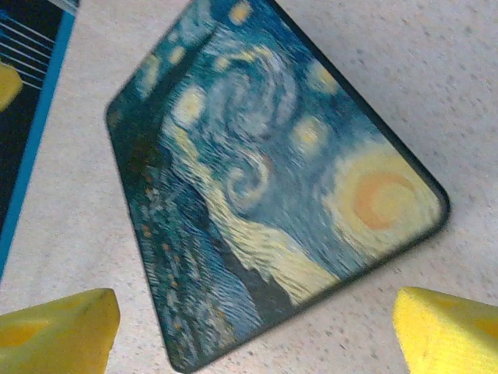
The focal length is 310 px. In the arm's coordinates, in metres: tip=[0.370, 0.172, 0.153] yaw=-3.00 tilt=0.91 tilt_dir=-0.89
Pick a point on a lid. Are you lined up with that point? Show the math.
Lid: pixel (264, 164)
Where the gripper would land, going straight down: (326, 294)
Gap right in the picture ≈ -0.028 m
Gap up in the picture ≈ 0.070 m
Picture right, in the arm's axes = (cos(yaw), sin(yaw)) = (cos(-3.00), sin(-3.00)) = (-0.990, -0.141)
Picture up, in the arm's axes = (-sin(yaw), cos(yaw)) = (0.141, -0.990)
Move = gap right * picture right + gap up * picture up = -0.028 * (-0.990, -0.141) + 0.070 * (0.141, -0.990) = (0.038, -0.065) m
Goal = tip + move = (0.370, 0.172) + (0.038, -0.065) = (0.408, 0.107) m
Distance to move = sqrt(0.038^2 + (-0.065)^2) = 0.075 m
Lined up (within 0.02 m)? 0.075 >= 0.02, so no
